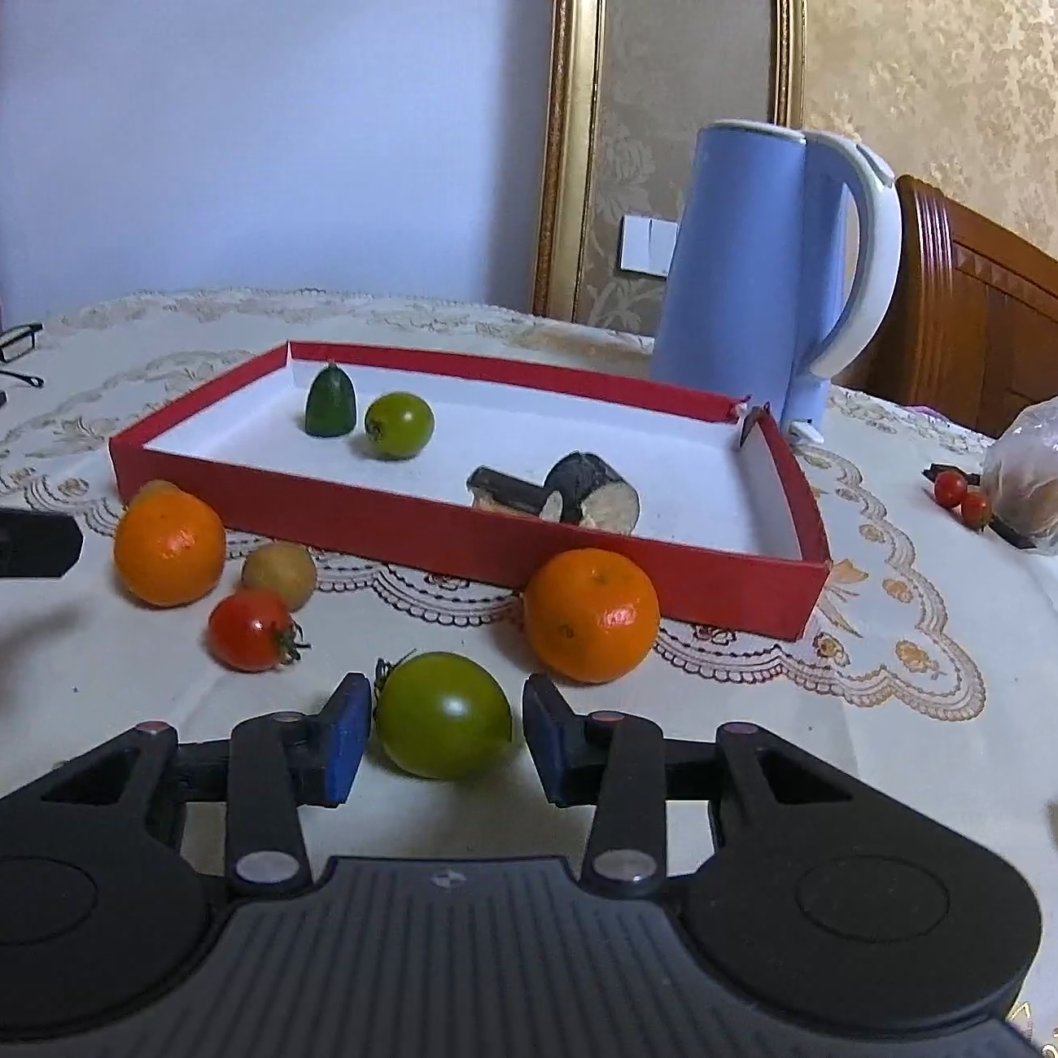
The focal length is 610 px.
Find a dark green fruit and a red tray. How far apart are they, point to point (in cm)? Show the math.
Dark green fruit: at (330, 402), depth ≈ 32.9 cm
Red tray: at (454, 536), depth ≈ 22.2 cm
Gap in the image plane ≈ 10.2 cm
Depth gap = 32.9 − 22.2 = 10.7 cm
Distance = √(gap in the image plane² + depth gap²) = √(10.2² + 10.7²) = 14.8 cm
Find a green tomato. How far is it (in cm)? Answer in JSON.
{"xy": [399, 424], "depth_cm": 30.0}
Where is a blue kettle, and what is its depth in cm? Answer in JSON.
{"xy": [755, 260], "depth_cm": 33.9}
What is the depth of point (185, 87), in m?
0.825
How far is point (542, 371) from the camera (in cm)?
36.9
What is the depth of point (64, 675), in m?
0.171
